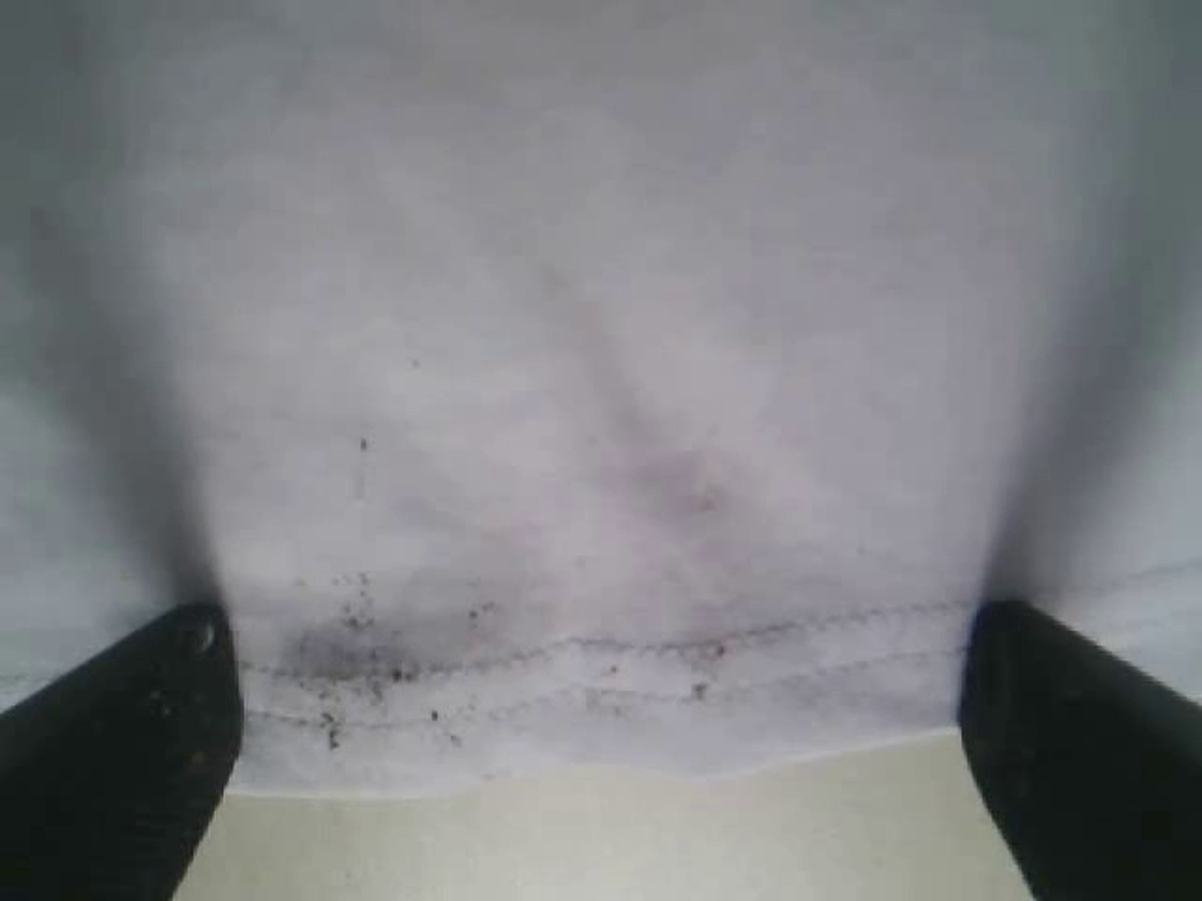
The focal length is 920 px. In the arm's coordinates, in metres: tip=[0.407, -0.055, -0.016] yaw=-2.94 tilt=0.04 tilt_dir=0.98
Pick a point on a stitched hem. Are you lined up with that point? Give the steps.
Stitched hem: pixel (601, 686)
Where the gripper would land: (610, 662)
Gap right in the picture ~ -0.001 m
Gap up in the picture ~ -0.004 m
Picture right, in the arm's axes = (cos(yaw), sin(yaw)) = (cos(-2.94), sin(-2.94)) = (-0.980, -0.200)
Picture up, in the arm's axes = (-sin(yaw), cos(yaw)) = (0.200, -0.980)
Move = gap right * picture right + gap up * picture up = -0.001 * (-0.980, -0.200) + (-0.004) * (0.200, -0.980) = (0.000, 0.004) m
Goal = tip + move = (0.407, -0.055) + (0.000, 0.004) = (0.407, -0.051) m
Length of the move = sqrt(0.000**2 + 0.004**2) = 0.004 m
Lined up (within 0.02 m)? 0.004 < 0.02, so yes
